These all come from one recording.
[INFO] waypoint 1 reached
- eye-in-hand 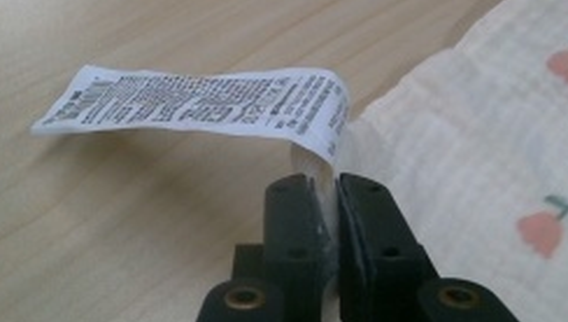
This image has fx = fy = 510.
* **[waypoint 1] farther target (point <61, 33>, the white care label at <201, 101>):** point <61, 33>
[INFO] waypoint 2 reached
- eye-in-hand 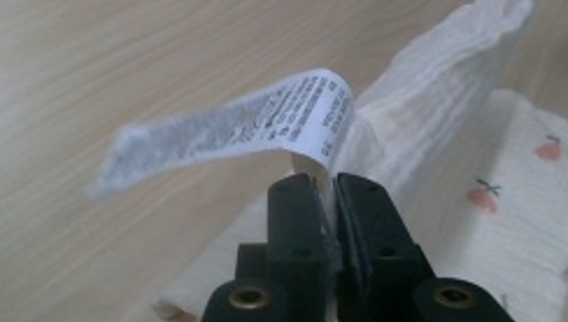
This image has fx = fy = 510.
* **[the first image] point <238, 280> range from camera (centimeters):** 7.5
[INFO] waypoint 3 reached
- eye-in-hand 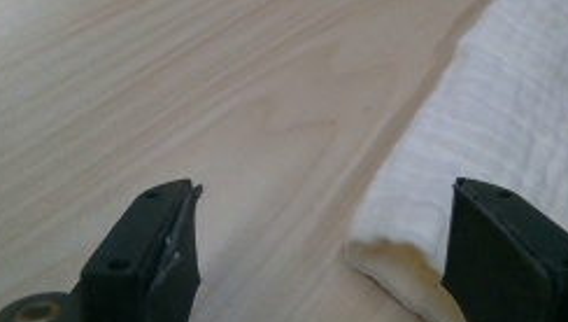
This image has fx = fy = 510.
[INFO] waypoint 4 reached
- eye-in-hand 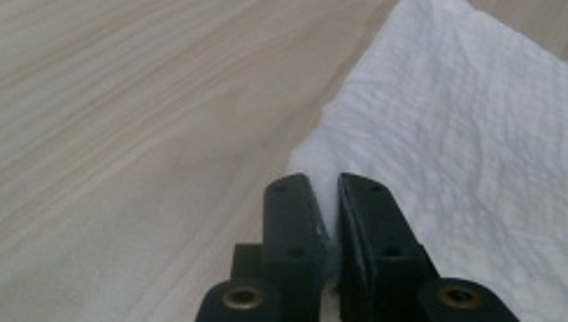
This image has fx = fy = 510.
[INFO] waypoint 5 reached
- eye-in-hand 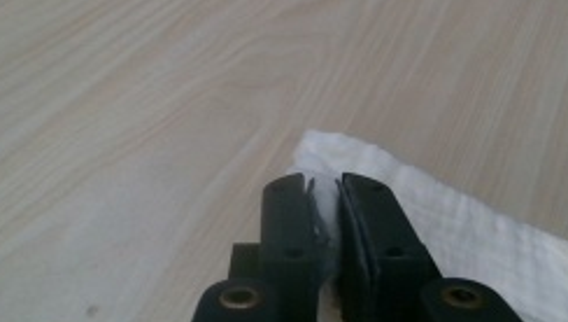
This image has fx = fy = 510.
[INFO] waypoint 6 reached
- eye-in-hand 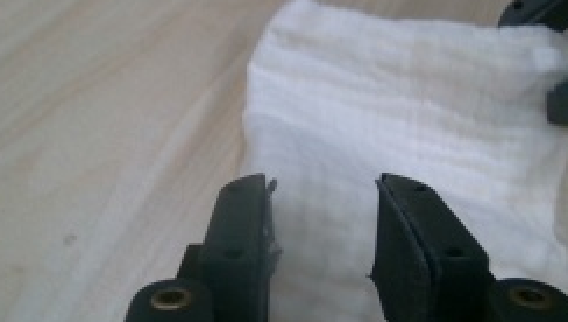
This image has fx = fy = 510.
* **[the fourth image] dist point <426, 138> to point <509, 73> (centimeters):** 9.0
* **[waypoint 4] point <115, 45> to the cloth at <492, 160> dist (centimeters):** 17.5
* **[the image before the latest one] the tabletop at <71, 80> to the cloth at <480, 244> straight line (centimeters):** 17.3
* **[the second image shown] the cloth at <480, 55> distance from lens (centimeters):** 19.8
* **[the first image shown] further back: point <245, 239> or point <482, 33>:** point <482, 33>
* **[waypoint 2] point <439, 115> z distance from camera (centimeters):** 17.9
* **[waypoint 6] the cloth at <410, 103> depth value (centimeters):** 17.9
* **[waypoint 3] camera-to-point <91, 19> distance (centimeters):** 17.4
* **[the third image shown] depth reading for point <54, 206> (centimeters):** 13.5
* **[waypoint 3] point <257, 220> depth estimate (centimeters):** 14.6
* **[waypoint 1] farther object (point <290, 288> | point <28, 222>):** point <28, 222>
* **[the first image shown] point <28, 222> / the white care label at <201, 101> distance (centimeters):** 5.9
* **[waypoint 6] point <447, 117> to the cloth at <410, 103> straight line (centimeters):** 1.4
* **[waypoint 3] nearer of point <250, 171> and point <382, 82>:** point <250, 171>
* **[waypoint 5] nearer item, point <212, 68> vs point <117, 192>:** point <117, 192>
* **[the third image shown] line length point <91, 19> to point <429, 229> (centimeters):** 13.1
